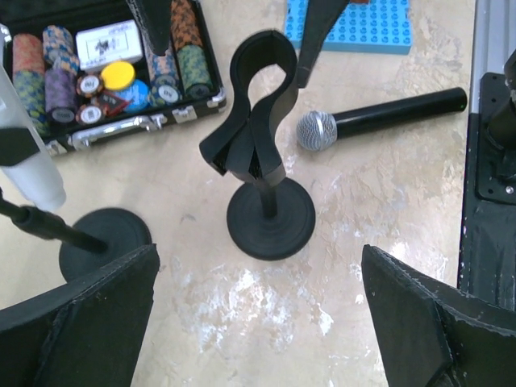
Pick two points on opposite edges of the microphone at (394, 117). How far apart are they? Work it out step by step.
True span ≈ 23.8 cm
Opposite edges: (296, 134), (466, 106)
Span in pixels = √((466 − 296)² + (134 − 106)²) = 172 px
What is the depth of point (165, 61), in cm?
47.7
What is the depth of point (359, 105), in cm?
49.6
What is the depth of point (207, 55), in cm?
50.1
